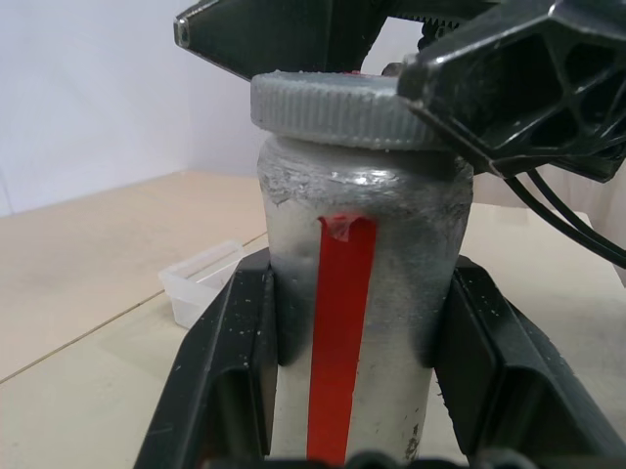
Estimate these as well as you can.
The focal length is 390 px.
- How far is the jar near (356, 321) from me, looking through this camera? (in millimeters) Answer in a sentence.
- It's 70 mm away.
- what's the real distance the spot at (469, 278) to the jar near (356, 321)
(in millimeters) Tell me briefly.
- Roughly 25 mm.
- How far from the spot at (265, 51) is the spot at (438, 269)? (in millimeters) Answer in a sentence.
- My estimate is 67 mm.
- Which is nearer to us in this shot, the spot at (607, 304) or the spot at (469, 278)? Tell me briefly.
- Looks like the spot at (469, 278).
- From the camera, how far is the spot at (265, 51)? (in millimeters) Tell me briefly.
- Roughly 95 mm.
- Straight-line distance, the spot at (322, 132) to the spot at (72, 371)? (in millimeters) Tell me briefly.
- Best guess: 272 mm.
